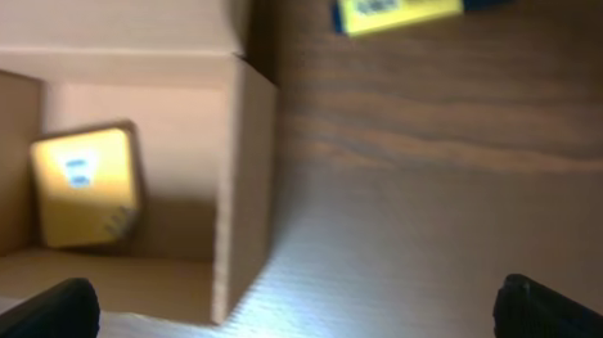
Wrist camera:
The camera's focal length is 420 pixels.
How far to go forward till I'm level with the box seen at (70, 26)?
Answer:
152mm
Given the gripper's current pointing direction, how far ahead of the fingertips is the barcode seen at (381, 4)?
Answer:
219mm
Please report the left/right offset of the box seen at (70, 26) from the gripper.
Answer:
116mm left
